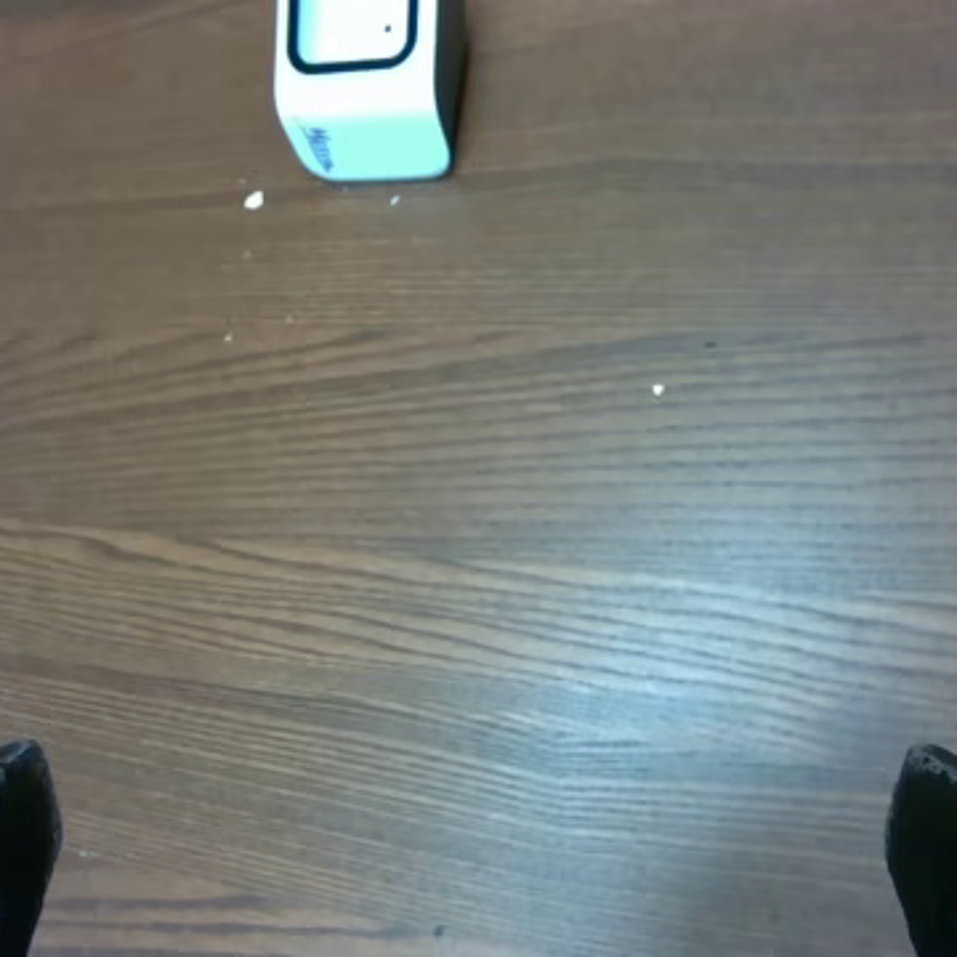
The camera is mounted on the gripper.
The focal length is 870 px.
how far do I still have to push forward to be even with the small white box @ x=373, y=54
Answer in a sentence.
Ignoring sideways offset, the small white box @ x=373, y=54 is ahead of the fingertips along the gripper's axis by 412 millimeters.

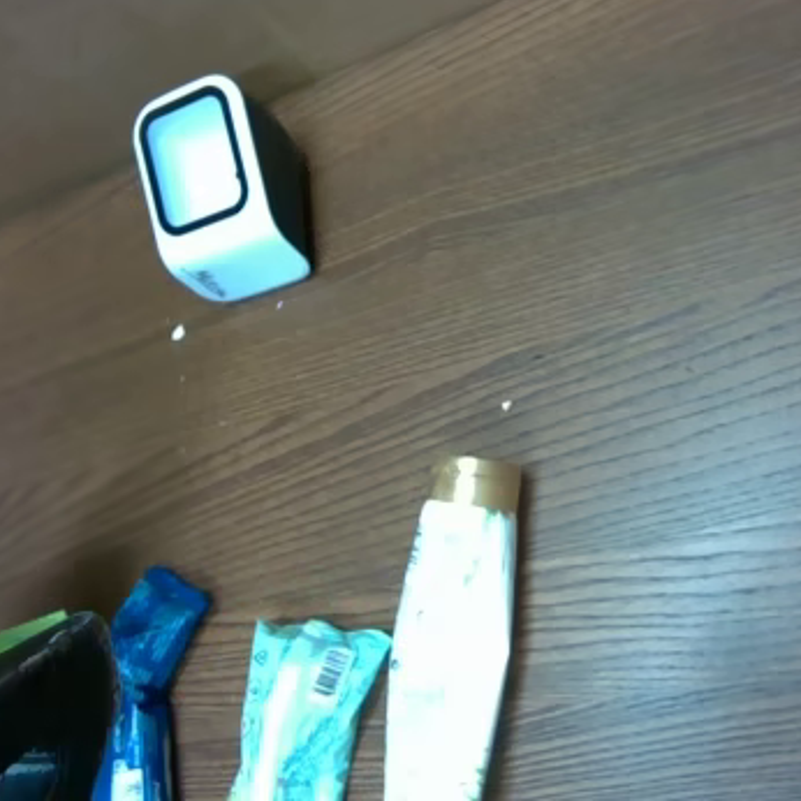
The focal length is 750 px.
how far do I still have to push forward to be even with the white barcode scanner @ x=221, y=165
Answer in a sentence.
Ignoring sideways offset, the white barcode scanner @ x=221, y=165 is ahead of the fingertips along the gripper's axis by 415 millimeters.

